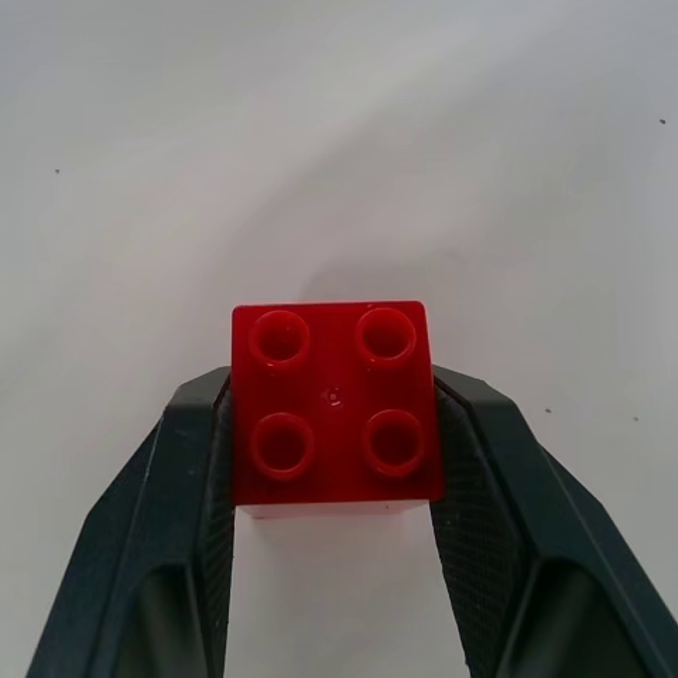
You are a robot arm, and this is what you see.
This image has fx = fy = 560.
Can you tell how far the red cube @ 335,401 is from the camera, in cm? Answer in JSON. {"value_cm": 8.4}
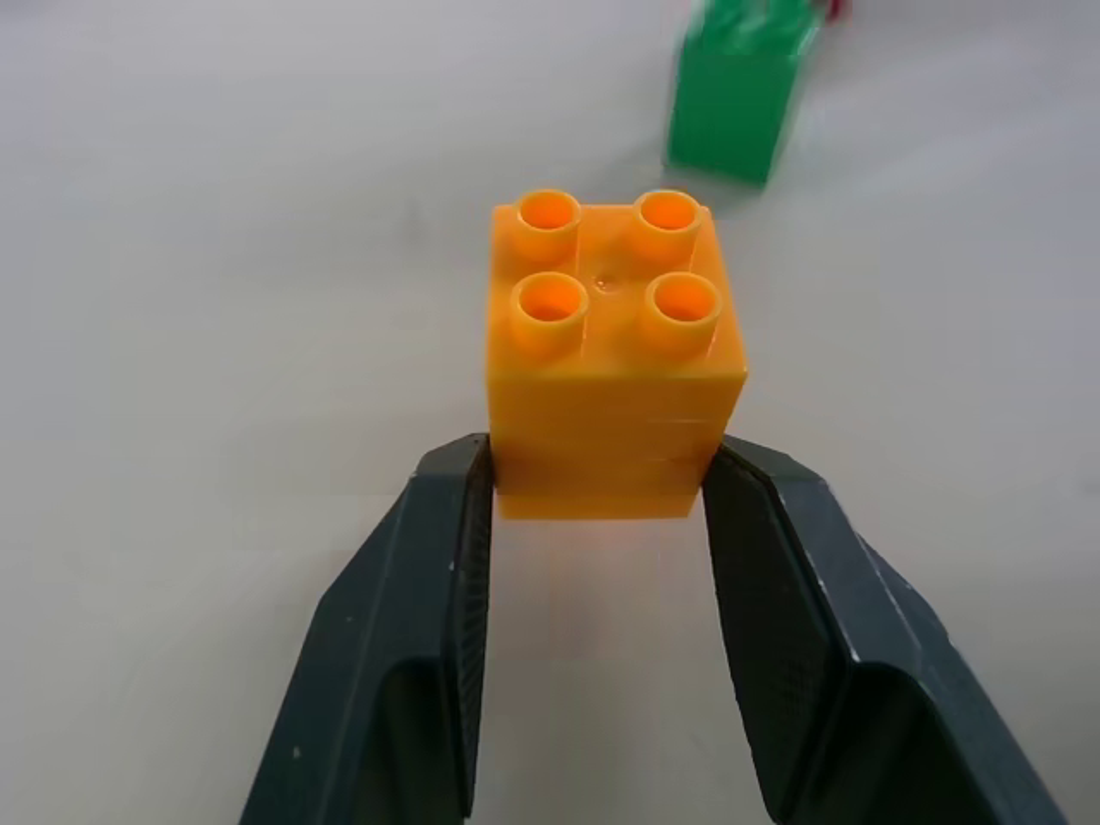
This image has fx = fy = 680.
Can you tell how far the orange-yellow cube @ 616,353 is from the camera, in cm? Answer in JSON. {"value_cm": 8.6}
